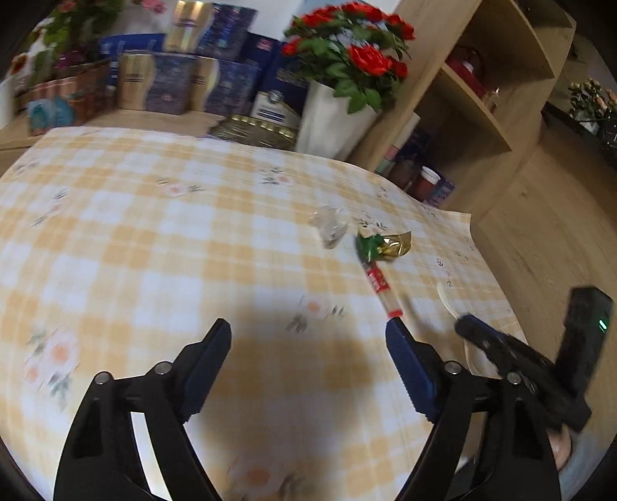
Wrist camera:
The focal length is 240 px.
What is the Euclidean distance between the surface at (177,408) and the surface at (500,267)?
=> 0.892 m
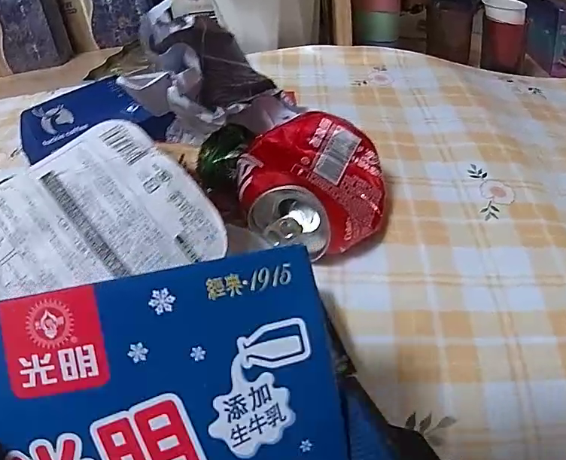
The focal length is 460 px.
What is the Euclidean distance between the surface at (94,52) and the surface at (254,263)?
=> 0.808 m
